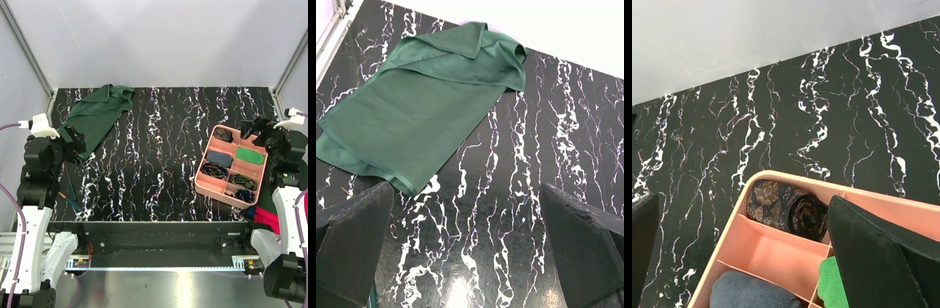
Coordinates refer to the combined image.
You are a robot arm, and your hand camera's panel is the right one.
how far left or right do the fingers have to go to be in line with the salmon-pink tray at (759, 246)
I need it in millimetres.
25 millimetres right, more or less.
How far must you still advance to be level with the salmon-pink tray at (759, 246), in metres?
0.094 metres ahead.
